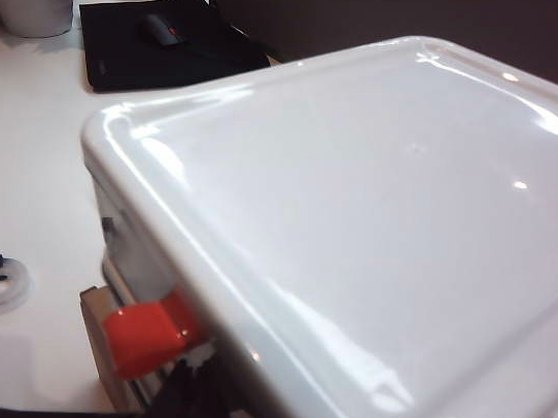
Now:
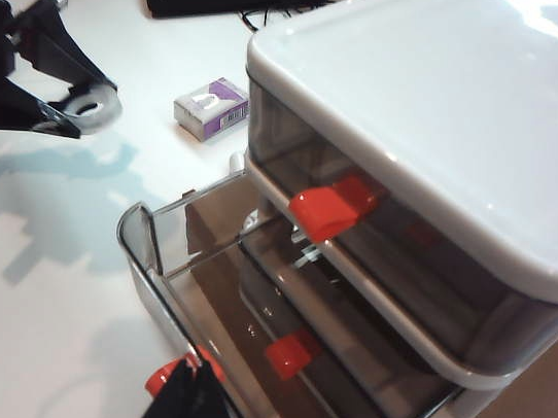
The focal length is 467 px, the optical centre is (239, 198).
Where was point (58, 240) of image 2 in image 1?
out of view
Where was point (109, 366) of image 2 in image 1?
out of view
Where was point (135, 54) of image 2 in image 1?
[69, 128]
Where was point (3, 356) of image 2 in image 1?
out of view
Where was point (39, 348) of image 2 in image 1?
out of view
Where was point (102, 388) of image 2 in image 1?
out of view
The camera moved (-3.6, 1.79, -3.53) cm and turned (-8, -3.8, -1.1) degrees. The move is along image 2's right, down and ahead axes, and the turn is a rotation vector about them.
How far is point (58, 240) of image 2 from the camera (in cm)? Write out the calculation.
Match in image 1: out of view, so can't triangulate
Depth ≈ 41.8 cm
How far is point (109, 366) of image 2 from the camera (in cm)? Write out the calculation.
Match in image 1: out of view, so can't triangulate
Depth ≈ 33.9 cm
